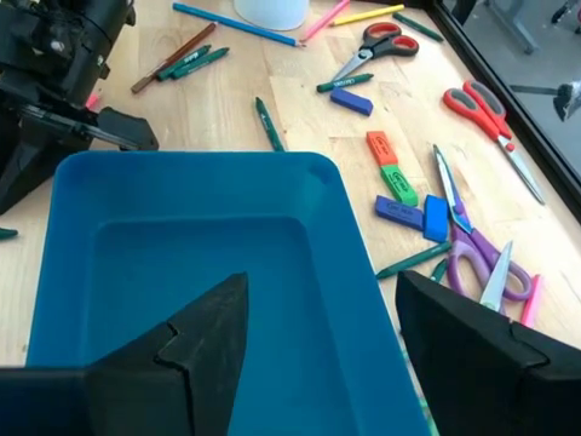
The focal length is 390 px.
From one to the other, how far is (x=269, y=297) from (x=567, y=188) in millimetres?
359

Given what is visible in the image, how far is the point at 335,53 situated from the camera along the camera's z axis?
0.506 meters

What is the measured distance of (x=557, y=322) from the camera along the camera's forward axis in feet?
1.086

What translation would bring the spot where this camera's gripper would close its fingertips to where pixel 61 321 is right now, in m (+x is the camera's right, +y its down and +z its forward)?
(-0.136, 0.038, 0.105)

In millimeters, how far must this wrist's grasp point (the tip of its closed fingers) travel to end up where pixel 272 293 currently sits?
184

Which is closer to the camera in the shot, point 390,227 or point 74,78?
point 74,78

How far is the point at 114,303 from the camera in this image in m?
0.258

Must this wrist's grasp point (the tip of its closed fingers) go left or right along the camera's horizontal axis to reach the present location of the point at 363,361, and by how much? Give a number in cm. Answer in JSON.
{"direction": "right", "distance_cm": 3.7}

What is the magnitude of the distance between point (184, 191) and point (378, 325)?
0.537 ft

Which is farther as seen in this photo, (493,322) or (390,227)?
(390,227)

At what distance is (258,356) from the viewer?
259 millimetres

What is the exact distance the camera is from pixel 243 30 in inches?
19.25

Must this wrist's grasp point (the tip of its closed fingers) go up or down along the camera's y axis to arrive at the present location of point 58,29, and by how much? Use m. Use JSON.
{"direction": "up", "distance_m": 0.145}

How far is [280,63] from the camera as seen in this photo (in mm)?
466

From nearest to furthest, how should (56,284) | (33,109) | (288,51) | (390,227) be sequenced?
(56,284), (33,109), (390,227), (288,51)

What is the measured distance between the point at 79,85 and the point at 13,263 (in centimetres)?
13.5

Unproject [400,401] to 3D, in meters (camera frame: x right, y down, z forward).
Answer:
(0.059, 0.099, 0.211)

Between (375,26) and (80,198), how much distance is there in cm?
47.7

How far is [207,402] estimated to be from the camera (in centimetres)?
6.9

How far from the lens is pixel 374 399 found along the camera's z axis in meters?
0.234

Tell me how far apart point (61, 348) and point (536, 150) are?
50.7cm

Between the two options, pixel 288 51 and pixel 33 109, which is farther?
pixel 288 51

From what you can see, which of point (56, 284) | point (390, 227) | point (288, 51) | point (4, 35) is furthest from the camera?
point (288, 51)

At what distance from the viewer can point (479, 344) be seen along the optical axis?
68 millimetres

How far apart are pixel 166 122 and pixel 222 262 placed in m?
0.158

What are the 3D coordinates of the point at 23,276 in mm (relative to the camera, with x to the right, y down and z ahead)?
(-178, 39, 256)

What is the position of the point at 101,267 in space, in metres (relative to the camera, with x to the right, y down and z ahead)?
(-0.133, 0.034, 0.271)
